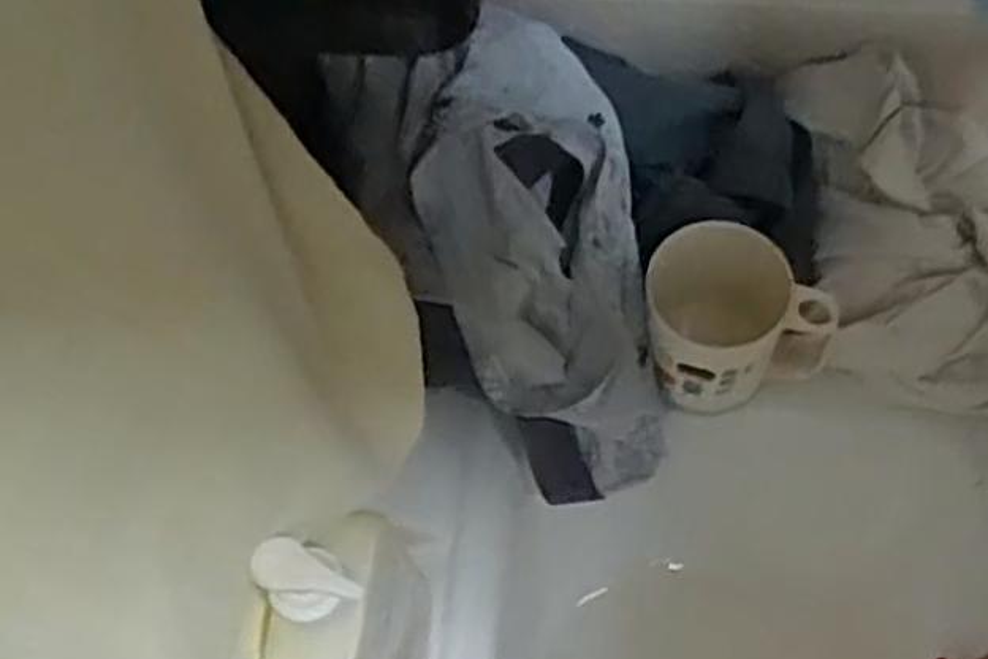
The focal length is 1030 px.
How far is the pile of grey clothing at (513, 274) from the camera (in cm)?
56.6
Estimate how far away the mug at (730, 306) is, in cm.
60.9
